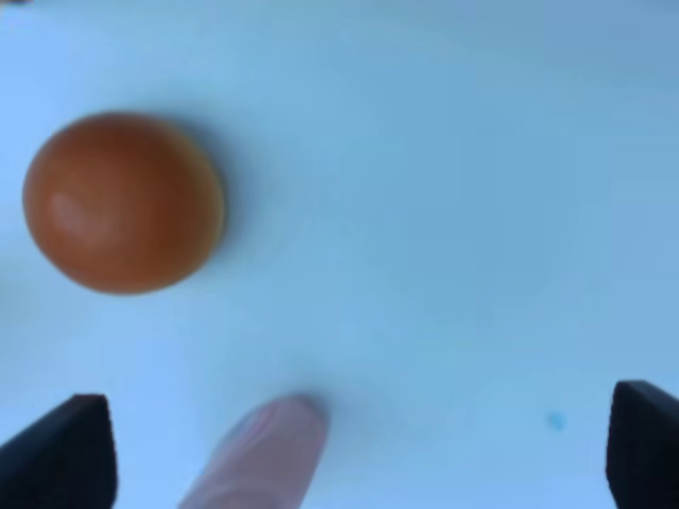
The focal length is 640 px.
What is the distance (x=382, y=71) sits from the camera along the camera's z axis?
0.252 metres

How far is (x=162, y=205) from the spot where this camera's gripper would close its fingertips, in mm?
107

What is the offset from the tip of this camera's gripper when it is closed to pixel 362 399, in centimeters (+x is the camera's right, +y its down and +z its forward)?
(0.6, 2.6, 14.1)

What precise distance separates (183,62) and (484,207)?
5.26 inches

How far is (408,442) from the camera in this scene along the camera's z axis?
10.24 inches

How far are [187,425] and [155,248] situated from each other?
0.101 metres

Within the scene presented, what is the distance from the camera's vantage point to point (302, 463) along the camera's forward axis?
237mm

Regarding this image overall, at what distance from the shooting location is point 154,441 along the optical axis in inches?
10.56

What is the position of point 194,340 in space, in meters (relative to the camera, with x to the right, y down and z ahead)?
(-0.059, 0.034, 0.264)

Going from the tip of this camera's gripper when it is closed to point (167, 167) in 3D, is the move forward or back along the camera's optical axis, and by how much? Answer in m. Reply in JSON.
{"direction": "forward", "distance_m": 0.079}

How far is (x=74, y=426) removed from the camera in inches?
4.10

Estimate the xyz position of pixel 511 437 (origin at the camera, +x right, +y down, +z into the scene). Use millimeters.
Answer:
(70, 71, 256)

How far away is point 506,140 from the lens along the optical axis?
9.82 inches

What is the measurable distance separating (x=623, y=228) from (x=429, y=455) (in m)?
0.117

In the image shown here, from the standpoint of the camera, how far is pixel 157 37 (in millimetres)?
259

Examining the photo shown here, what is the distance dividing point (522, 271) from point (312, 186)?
0.090 meters

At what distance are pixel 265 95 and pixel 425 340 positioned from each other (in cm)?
11.7

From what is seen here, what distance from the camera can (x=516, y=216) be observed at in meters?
0.251

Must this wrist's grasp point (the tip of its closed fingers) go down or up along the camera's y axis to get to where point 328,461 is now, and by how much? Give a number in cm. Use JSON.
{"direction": "down", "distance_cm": 5.3}

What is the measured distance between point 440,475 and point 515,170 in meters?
0.126

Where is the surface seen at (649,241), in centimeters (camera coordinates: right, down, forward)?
(12.0, -0.7, 24.7)

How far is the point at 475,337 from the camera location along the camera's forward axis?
10.04 inches
